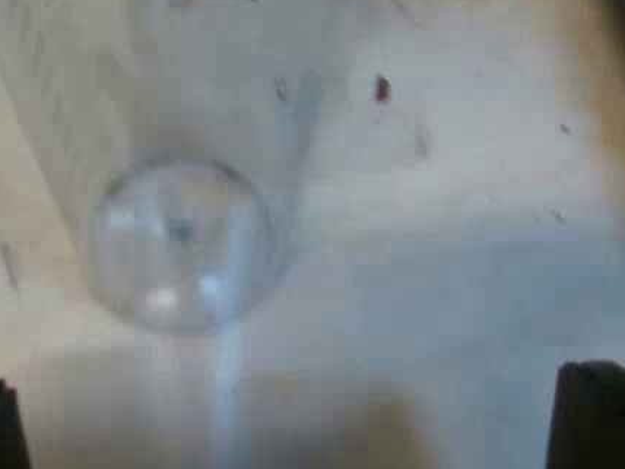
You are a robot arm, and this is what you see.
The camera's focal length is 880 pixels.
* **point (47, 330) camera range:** 16.4 cm
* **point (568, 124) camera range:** 19.9 cm
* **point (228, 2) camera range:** 20.4 cm
